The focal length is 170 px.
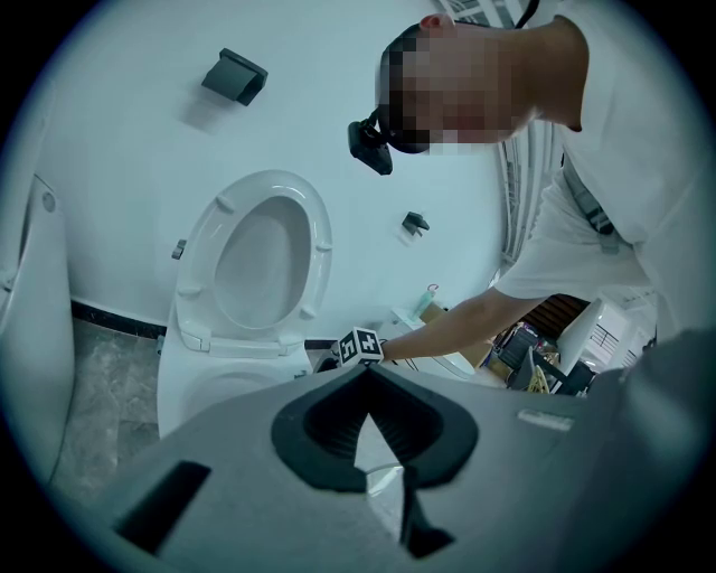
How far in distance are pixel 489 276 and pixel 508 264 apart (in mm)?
972

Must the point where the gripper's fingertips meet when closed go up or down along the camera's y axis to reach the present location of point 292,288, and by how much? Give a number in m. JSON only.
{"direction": "up", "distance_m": 0.039}

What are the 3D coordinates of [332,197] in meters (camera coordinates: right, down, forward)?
(-0.128, -0.378, 0.696)

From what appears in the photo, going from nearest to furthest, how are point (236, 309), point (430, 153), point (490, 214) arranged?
1. point (236, 309)
2. point (430, 153)
3. point (490, 214)

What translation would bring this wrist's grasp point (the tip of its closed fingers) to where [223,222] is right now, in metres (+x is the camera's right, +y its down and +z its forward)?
(-0.286, -0.175, 0.162)

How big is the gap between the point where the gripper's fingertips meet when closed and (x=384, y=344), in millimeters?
267

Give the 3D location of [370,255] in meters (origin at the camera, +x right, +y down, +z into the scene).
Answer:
(0.055, -0.162, 0.998)

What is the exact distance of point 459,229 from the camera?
1.479 m

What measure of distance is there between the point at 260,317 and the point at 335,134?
72.2 centimetres

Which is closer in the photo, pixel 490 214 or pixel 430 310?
pixel 430 310

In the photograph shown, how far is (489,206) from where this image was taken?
168.5 cm

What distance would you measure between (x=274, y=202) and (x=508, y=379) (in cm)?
435.2

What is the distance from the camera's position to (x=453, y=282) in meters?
1.983

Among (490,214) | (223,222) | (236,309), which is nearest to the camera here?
(223,222)

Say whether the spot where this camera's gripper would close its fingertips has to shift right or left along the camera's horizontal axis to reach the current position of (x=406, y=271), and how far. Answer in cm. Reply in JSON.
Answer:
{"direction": "right", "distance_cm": 34.0}

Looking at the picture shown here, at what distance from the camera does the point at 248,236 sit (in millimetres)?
348

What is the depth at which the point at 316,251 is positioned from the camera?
0.426m

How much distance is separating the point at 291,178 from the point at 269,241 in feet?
0.528

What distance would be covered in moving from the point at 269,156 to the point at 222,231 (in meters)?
0.402

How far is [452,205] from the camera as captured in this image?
48.61 inches

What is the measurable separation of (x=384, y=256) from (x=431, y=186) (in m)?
0.581

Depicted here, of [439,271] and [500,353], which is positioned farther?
[500,353]

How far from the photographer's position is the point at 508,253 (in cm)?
320.6

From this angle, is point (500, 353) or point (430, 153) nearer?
point (430, 153)

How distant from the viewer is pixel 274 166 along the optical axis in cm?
50.2

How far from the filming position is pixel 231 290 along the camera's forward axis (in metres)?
0.341

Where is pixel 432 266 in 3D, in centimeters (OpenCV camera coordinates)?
(65.0, -14.7, 148.5)
